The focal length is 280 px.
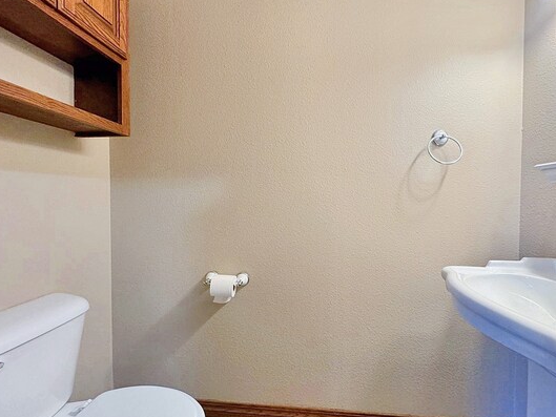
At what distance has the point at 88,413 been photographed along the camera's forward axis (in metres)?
0.91

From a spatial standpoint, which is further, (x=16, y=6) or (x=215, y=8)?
(x=215, y=8)

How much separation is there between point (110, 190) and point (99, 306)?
1.87ft

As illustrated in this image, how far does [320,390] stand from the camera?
1345mm

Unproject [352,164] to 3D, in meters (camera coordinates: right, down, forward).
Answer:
(0.35, -0.21, 1.28)

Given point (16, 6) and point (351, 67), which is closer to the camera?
point (16, 6)

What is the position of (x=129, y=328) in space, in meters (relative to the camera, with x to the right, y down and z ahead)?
(-0.75, 0.61, 1.46)

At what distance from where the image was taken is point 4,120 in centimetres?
98

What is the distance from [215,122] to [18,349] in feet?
3.53

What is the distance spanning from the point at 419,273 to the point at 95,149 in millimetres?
1642

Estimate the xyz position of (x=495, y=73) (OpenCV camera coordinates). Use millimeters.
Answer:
(981, -610, 1190)

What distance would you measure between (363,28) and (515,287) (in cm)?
124

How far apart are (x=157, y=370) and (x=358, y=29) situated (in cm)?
193

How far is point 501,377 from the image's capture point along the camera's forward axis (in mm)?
1244

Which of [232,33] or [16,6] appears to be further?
[232,33]

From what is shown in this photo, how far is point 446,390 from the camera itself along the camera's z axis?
4.18ft

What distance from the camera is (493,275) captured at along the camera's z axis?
0.99 m

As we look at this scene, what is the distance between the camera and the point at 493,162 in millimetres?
1208

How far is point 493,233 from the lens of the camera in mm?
1219

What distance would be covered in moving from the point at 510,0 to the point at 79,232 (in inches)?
85.9

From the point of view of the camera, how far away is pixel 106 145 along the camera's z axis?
4.63 ft
